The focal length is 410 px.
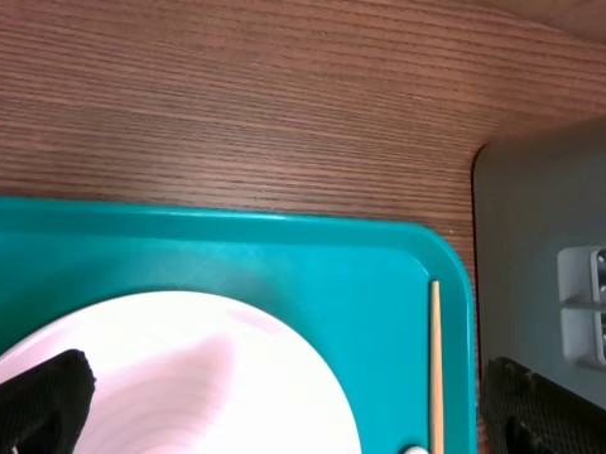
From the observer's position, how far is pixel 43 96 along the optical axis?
187mm

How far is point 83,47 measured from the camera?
19.6 cm

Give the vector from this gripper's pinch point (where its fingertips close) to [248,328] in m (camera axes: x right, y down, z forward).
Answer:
(-0.022, 0.015, 0.100)

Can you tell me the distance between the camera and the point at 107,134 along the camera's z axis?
0.644 feet

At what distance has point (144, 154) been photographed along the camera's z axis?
202 millimetres

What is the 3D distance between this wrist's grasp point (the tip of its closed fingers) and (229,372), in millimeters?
114

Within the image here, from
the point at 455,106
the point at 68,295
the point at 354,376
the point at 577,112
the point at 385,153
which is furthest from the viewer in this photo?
the point at 577,112

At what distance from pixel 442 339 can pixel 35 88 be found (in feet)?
0.846

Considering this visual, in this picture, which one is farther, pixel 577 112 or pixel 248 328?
pixel 577 112

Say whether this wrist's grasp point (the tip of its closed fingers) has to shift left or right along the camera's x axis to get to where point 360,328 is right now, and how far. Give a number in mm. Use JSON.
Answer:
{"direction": "right", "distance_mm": 37}

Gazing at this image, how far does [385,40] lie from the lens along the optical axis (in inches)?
10.53

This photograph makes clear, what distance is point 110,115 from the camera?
0.198 meters

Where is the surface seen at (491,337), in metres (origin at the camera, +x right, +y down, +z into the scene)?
(0.120, 0.070, 0.263)

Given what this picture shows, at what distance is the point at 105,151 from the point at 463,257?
0.223 metres

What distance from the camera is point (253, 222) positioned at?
0.205m

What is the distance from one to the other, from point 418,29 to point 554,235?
0.159m

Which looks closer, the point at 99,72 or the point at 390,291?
the point at 99,72

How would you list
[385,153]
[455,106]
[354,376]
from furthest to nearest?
[455,106], [385,153], [354,376]

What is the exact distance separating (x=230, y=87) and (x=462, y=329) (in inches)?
7.66

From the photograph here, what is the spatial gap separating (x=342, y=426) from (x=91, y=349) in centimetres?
12.5

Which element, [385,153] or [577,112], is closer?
[385,153]

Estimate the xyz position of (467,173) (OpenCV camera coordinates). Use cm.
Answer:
(11.1, -3.6, 28.2)

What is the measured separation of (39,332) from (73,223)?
4.9 centimetres

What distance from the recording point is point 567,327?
22.3 cm

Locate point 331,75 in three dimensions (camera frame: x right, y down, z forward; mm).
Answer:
(17, -92, 249)

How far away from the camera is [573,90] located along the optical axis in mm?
331

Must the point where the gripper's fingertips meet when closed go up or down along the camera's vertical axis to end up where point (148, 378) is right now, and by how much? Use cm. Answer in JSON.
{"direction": "down", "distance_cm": 3.6}
